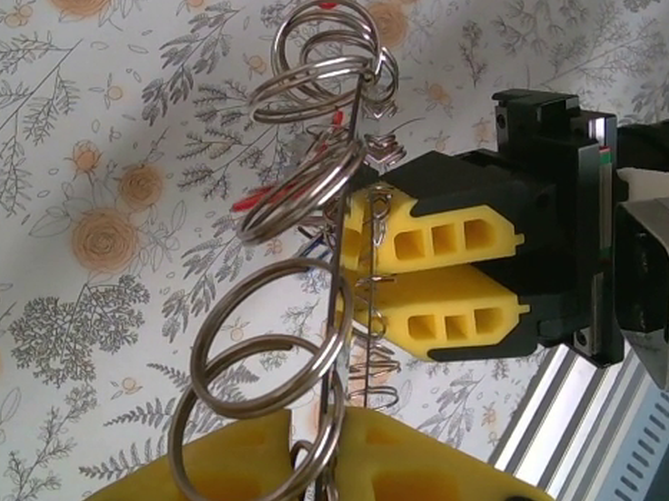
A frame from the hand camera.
Would you say pixel 434,467 is behind pixel 153,275, depth-wise, from the camera's view? Return a boolean.
False
Please tell me the depth of pixel 638,116 as seen from the camera. I need it in centimetres. Answer in a sentence.
The distance between the lens and pixel 638,116 is 49.6 centimetres.
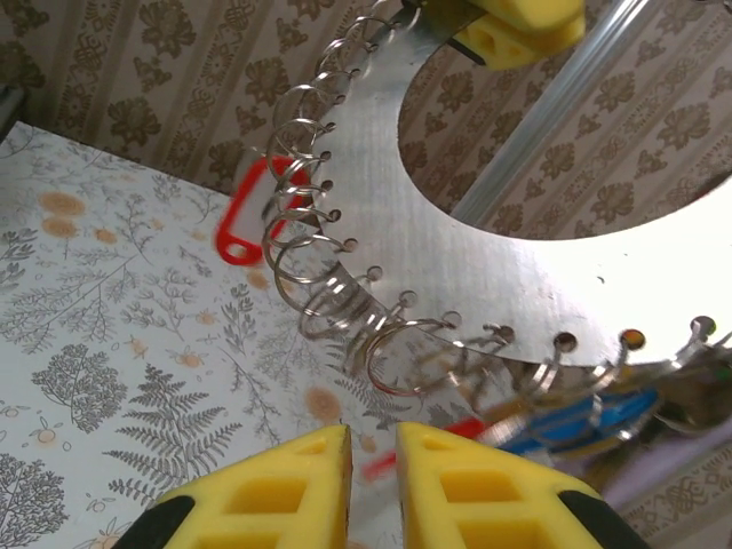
Would you say pixel 130,296 is behind pixel 480,56, depth-wise, from the camera's view? Return a boolean.
True
Please tell me the depth of pixel 144,235 as seen from the camera. I need it in centimetres. Answer in a sentence.
The distance between the lens and pixel 144,235 is 48.1 centimetres.
